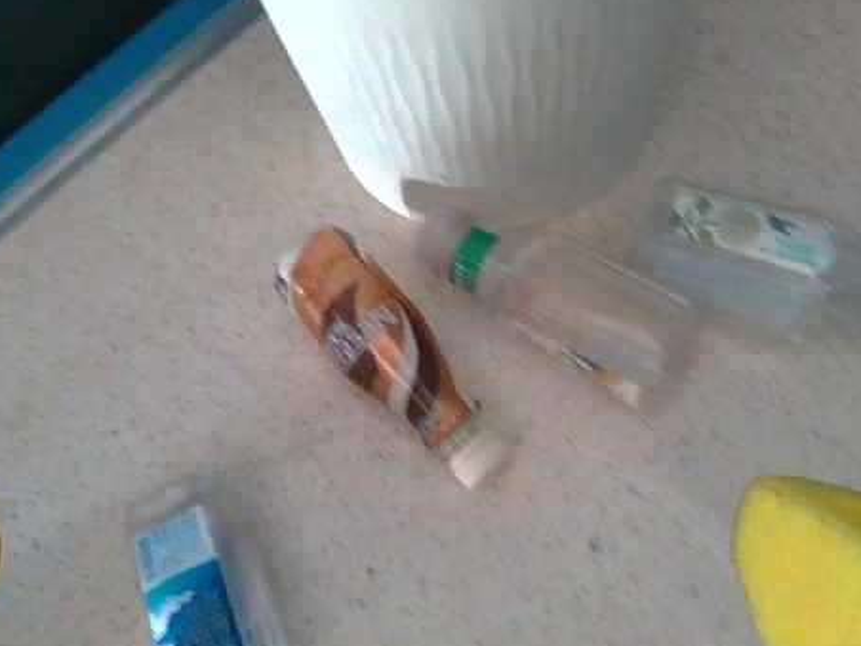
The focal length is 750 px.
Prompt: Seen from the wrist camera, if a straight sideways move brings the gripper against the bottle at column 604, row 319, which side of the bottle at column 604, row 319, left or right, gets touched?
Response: left

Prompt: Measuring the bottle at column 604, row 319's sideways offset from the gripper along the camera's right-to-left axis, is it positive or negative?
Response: negative

